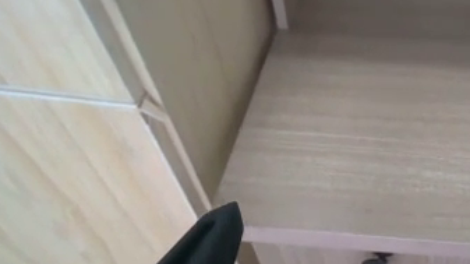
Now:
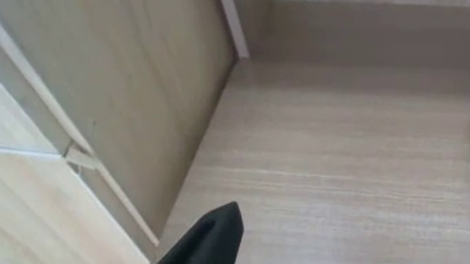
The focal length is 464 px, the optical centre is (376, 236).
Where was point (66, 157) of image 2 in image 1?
[140, 107]
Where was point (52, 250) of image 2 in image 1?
[102, 209]
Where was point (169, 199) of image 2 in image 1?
[218, 159]
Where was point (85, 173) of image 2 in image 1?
[154, 126]
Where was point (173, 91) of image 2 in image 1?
[224, 55]
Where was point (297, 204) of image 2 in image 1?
[346, 164]
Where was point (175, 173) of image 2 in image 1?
[223, 136]
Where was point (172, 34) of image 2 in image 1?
out of view
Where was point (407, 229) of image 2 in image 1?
[453, 187]
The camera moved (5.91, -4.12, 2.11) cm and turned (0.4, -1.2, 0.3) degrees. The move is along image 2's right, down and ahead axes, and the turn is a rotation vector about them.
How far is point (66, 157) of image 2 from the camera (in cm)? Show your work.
In image 1: (140, 107)
Lens distortion: small
Without the rotation = (140, 107) rotated by (-0.4, 1.2, -0.3) degrees = (152, 113)
Parallax in x = 152 - 66 = 86 px
Pixels from centre = 152 - 376 = -224 px
Depth = (focal length · move right - pixels from centre · move ahead) / parallax = (464 · 5.91 - (-224) · 2.11) / 86 = (2742.24 - (-472.64)) / 86 = 3214.88 / 86 = 37.4 cm
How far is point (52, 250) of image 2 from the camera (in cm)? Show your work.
In image 1: (102, 209)
Lens distortion: small
Without the rotation = (102, 209) rotated by (-0.4, 1.2, -0.3) degrees = (115, 214)
Parallax in x = 115 - 52 = 63 px
Pixels from centre = 115 - 376 = -261 px
Depth = (focal length · move right - pixels from centre · move ahead) / parallax = (464 · 5.91 - (-261) · 2.11) / 63 = (2742.24 - (-550.71)) / 63 = 3292.95 / 63 = 52.3 cm
